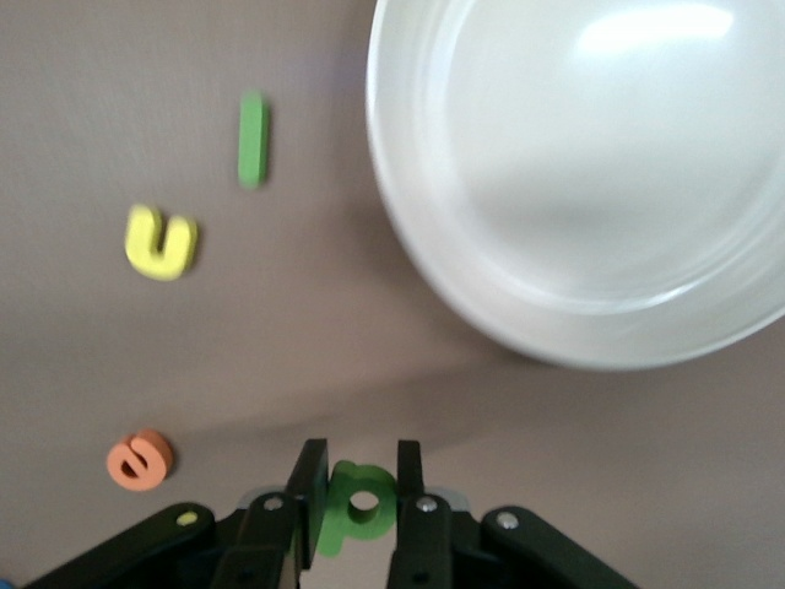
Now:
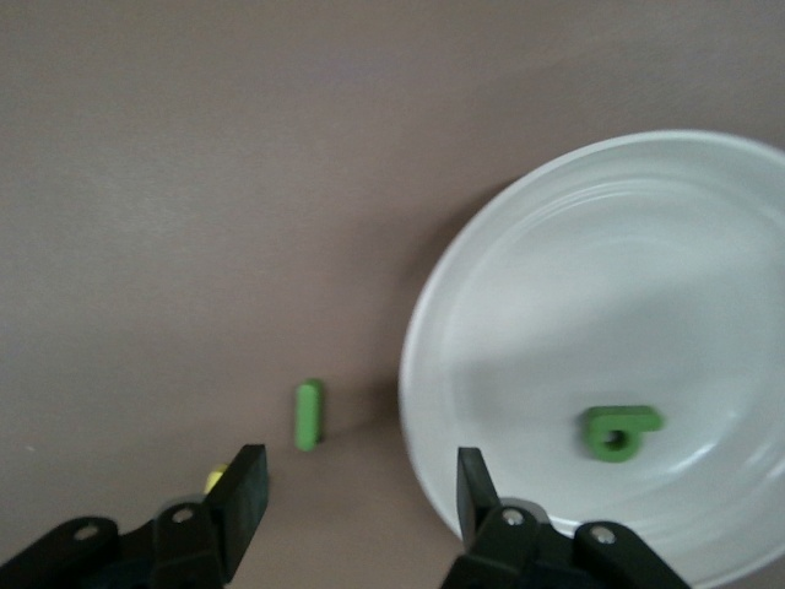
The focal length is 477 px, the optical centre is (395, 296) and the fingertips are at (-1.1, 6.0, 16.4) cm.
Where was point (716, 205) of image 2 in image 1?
out of view
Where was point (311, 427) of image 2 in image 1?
[255, 159]
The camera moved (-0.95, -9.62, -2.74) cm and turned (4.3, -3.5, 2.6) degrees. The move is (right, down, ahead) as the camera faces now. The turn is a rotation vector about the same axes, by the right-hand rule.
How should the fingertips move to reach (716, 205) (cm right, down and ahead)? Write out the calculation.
In image 1: out of view, so can't triangulate
Depth: about 19.2 cm
Right of the camera: about 13.1 cm
Down from the camera: about -3.7 cm
Offset = (right, down, depth) - fingertips = (13.1, -3.7, 19.2) - (-1.1, 6.0, 16.4) = (14.2, -9.7, 2.8) cm
Between the fingers? no
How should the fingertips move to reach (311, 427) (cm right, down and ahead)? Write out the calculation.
In image 1: (255, 159)
Lens distortion: small
With the camera's turn undone = (255, 159) rotated by (-4.3, 3.5, -2.6) degrees = (283, 204)
Shift in y = 204 - 427 = -223 px
Pixels from centre = 204 - 296 = -92 px
Depth = (focal length * move down - pixels from centre * move ahead) / shift = (477 * (-9.62) - (-92) * (-2.74)) / (-223) = (-4588.74 - 252.08) / (-223) = -4840.82 / (-223) = 21.7 cm
Right of the camera = (x - centre x) * depth / focal length = (311 - 395) * 21.7 / 477 = -3.8 cm
Down from the camera = (y - centre y) * depth / focal length = (427 - 296) * 21.7 / 477 = 6.0 cm
Offset = (right, down, depth) - fingertips = (-3.8, 6.0, 21.7) - (-1.1, 6.0, 16.4) = (-2.7, 0.0, 5.3) cm
Between the fingers? no
